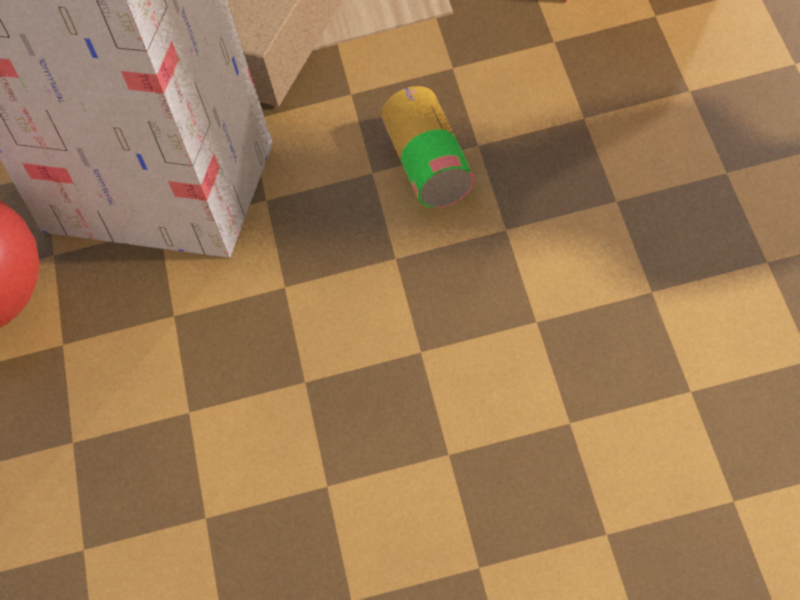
- The battery is how far from the camera?
- 62.2 cm.
- How long is the battery please?
- 5.5 cm.
- To grasp the battery, what opening width is needed?
- 2.5 cm.
